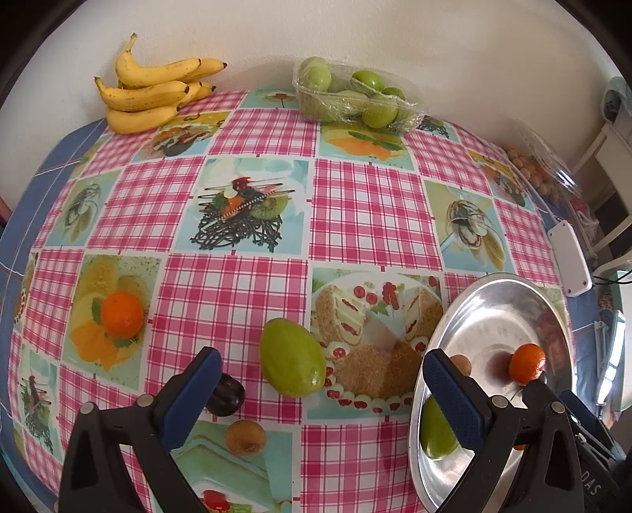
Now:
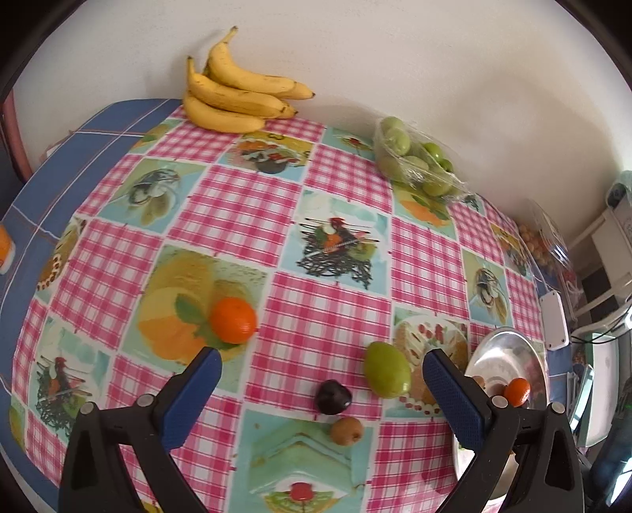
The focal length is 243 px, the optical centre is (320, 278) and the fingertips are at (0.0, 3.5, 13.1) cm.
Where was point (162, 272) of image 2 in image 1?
[83, 281]
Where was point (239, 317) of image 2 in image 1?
[117, 310]
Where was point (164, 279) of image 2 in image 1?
[84, 287]
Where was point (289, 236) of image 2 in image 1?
[185, 213]
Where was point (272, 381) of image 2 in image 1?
[166, 375]
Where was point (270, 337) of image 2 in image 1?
[162, 327]
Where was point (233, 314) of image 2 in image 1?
[112, 308]
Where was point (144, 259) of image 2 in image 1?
[72, 273]
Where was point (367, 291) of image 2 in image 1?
[274, 253]
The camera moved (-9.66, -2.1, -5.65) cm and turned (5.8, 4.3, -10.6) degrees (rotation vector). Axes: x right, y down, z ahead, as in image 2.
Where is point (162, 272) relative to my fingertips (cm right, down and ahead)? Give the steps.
Same point in image 1: (83, 281)
Lens distortion: too large to triangulate
Depth by eye ≈ 19.4 cm
Right of the camera ≈ -14.8 cm
Down from the camera ≈ -0.6 cm
From the fingertips = (right, down, depth) - fingertips = (-14.8, -0.6, 19.4) - (0.0, 3.5, 13.1) = (-14.8, -4.1, 6.3) cm
Between the fingers? no
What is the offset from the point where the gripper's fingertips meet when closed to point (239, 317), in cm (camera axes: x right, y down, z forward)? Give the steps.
Same point in image 1: (117, 310)
Lens distortion: too large to triangulate
Depth by eye ≈ 17.0 cm
Right of the camera ≈ -6.0 cm
Down from the camera ≈ 2.9 cm
From the fingertips = (right, down, depth) - fingertips = (-6.0, 2.9, 17.0) - (0.0, 3.5, 13.1) = (-6.0, -0.6, 3.9) cm
Between the fingers? no
